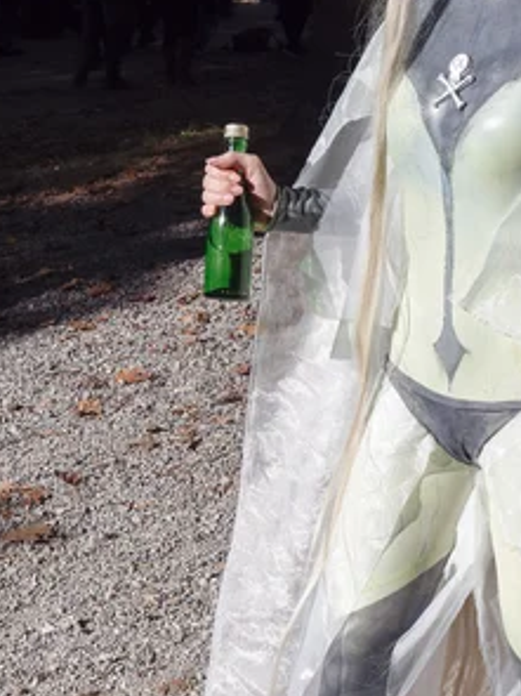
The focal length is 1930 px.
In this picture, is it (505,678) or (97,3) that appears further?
(97,3)

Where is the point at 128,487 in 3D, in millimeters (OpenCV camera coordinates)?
(-411, 433, 6019)

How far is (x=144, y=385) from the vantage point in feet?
23.3

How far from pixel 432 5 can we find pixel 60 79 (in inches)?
557

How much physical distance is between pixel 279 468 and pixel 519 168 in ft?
2.45

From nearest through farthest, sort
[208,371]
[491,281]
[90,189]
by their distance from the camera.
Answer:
[491,281], [208,371], [90,189]

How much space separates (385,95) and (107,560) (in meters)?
2.67

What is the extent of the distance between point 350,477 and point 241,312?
194 inches

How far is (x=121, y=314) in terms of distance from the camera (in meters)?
8.11

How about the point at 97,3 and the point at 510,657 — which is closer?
the point at 510,657

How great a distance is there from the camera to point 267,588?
3.34m

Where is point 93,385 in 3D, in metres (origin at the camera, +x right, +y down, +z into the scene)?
(-0.62, 0.14, 7.16)

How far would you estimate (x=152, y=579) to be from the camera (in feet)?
17.3

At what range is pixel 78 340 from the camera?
7767 millimetres

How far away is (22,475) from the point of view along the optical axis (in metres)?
6.21

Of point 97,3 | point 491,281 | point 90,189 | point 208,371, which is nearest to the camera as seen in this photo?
point 491,281

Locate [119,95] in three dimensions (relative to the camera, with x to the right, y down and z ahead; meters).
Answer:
(-1.11, -1.98, 15.18)

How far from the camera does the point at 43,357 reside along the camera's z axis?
759 centimetres

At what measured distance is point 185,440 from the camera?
6.44 m

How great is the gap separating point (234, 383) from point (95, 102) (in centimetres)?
808

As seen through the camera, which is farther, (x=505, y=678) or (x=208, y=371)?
(x=208, y=371)

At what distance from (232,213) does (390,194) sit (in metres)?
0.26

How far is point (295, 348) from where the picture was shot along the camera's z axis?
332cm
